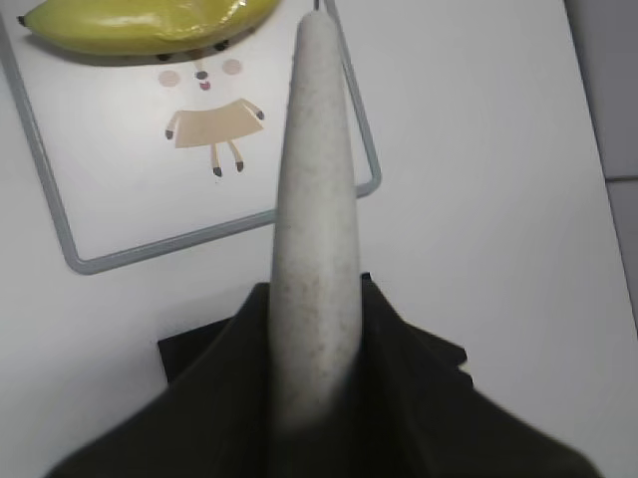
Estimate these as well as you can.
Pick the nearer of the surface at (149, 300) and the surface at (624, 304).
the surface at (149, 300)
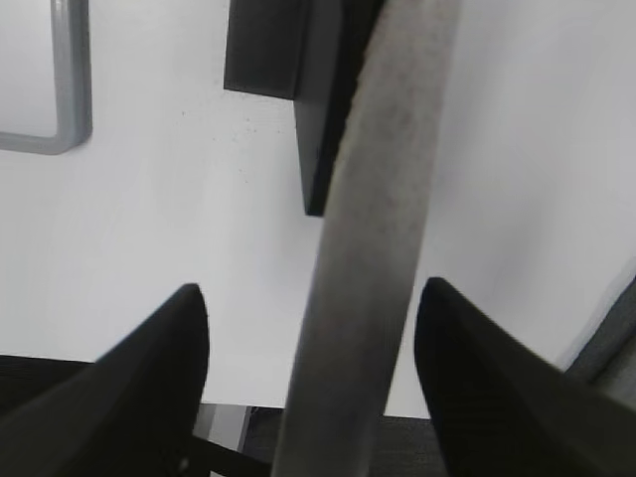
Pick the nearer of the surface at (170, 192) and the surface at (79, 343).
the surface at (170, 192)
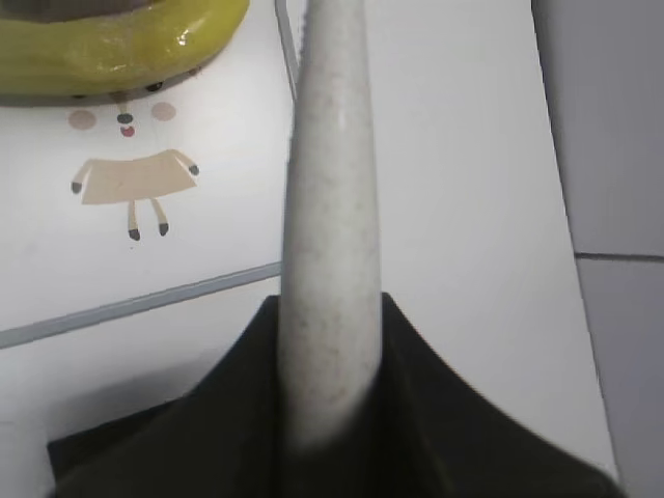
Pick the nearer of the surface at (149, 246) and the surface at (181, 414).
the surface at (181, 414)
